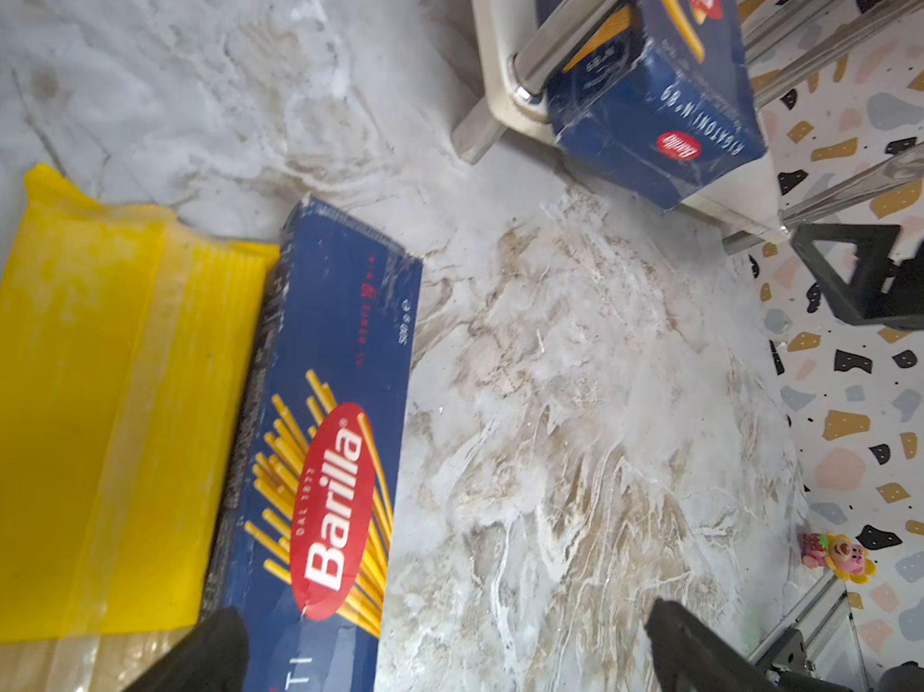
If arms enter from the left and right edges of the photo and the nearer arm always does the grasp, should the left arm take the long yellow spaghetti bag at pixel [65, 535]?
yes
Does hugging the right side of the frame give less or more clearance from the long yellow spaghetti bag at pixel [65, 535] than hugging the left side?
more
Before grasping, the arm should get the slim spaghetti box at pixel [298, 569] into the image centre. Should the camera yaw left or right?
left
